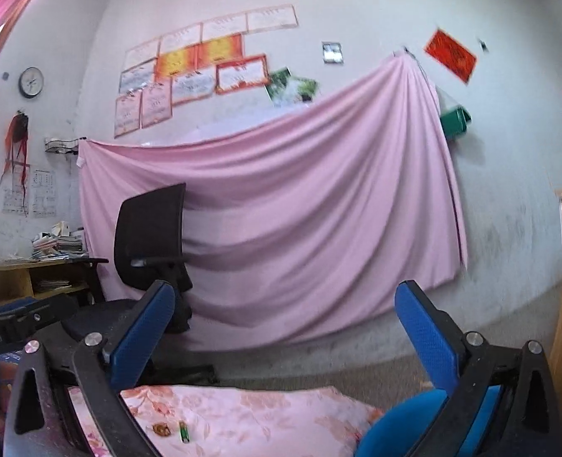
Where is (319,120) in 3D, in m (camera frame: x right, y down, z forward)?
(0.171, -0.474, 1.052)

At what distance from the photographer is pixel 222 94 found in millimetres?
1146

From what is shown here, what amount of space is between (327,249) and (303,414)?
2.665 ft

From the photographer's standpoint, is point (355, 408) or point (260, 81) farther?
point (260, 81)

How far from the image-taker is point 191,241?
1.084 meters

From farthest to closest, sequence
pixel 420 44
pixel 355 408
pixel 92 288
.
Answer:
pixel 420 44
pixel 92 288
pixel 355 408

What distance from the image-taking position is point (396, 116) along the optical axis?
1028mm

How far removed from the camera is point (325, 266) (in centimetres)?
106.0

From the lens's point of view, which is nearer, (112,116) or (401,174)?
(401,174)

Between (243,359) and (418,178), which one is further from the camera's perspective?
(243,359)

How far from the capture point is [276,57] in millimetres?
1124

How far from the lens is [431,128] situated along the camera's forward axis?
0.988 m

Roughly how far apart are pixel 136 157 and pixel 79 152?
42.7 cm

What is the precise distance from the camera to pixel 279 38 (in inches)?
44.18

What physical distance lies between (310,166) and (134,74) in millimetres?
1257

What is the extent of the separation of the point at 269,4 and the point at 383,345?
6.633 ft

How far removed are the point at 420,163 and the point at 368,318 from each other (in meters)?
0.718

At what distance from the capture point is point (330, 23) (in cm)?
109.7

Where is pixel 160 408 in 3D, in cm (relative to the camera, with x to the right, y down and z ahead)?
(-18.7, 28.7, 29.7)

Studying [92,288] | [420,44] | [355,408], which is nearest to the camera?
[355,408]

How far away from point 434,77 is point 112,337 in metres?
1.596

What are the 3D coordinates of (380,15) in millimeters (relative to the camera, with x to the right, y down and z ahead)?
(618, -1282, 1069)

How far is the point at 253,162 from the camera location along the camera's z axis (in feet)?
3.507
